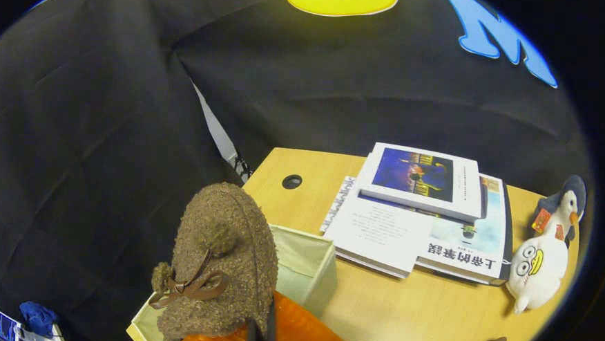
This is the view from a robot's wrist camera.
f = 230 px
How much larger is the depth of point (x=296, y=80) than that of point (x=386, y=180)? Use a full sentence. How much farther point (x=296, y=80) is than point (x=386, y=180) from the camera: 22.5 cm.
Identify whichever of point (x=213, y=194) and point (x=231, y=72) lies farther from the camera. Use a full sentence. Between point (x=213, y=194) and point (x=231, y=72), the greater distance from the camera belongs to point (x=231, y=72).
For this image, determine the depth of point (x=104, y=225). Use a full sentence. The camera sees point (x=104, y=225) at a depth of 55.8 cm.
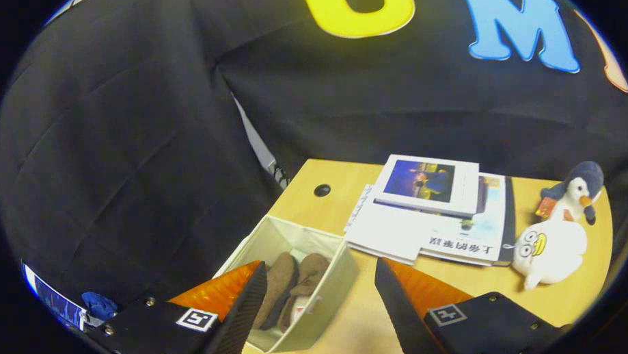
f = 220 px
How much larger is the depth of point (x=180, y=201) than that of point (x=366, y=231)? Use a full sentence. How much farther point (x=180, y=201) is than point (x=366, y=231) from the camera: 36.3 cm.
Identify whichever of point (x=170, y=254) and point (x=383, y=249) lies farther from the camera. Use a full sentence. Between point (x=170, y=254) and point (x=383, y=249), the greater distance from the camera belongs to point (x=170, y=254).
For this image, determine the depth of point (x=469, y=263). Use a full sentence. The camera sees point (x=469, y=263) at a depth of 36.2 cm.
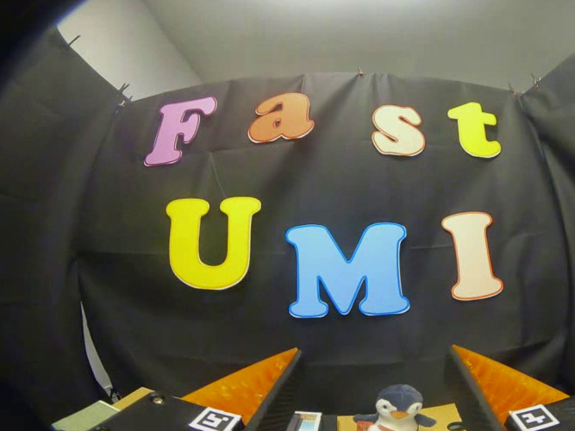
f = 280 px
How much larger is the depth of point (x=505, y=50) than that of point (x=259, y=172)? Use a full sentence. How much farther point (x=505, y=50) is than point (x=259, y=172) from the camera: 47.6 cm.
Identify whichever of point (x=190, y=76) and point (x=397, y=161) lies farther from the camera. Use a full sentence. Between point (x=190, y=76) and point (x=397, y=161), the greater distance from the camera belongs to point (x=190, y=76).
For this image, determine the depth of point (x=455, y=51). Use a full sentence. The camera sees point (x=455, y=51) at a depth of 162.2 cm.
